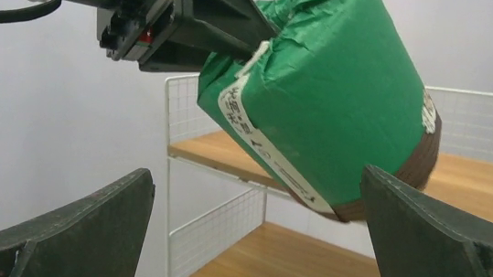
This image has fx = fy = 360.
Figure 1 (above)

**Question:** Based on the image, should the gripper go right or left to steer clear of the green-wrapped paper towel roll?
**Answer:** Left

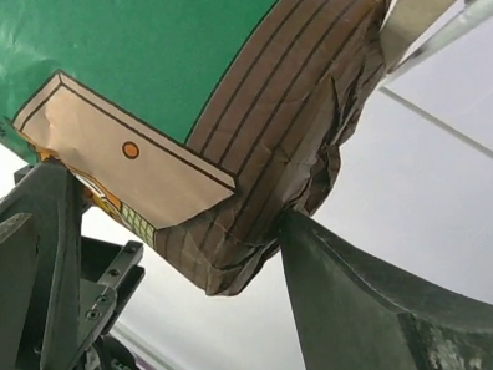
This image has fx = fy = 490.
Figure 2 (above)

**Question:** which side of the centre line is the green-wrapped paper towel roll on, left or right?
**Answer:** Left

